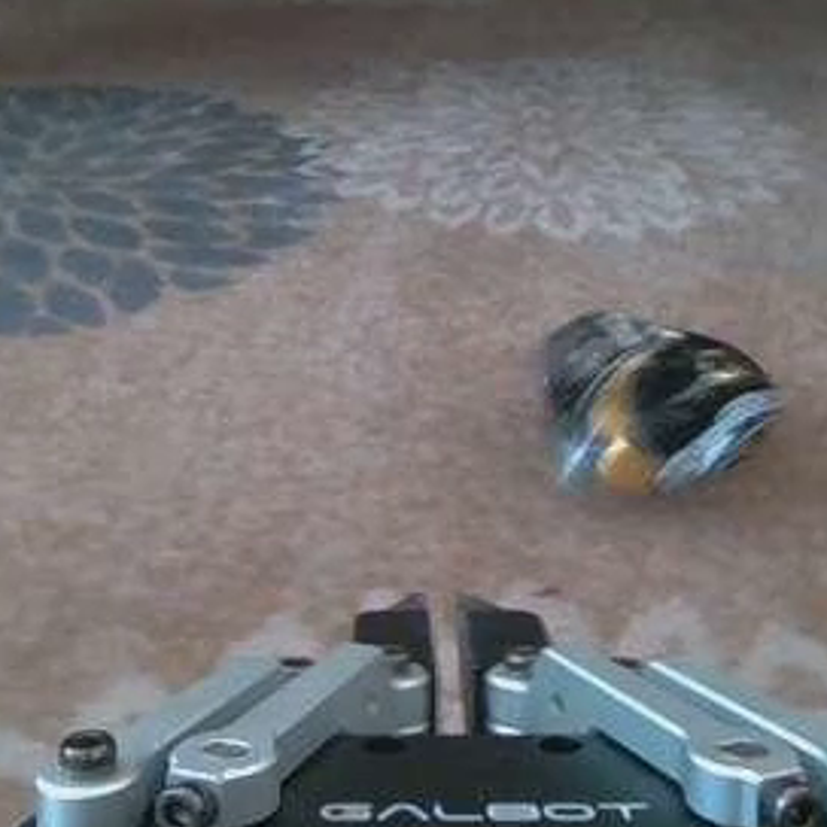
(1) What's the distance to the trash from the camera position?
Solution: 17.4 inches
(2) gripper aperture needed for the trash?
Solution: 3.3 inches
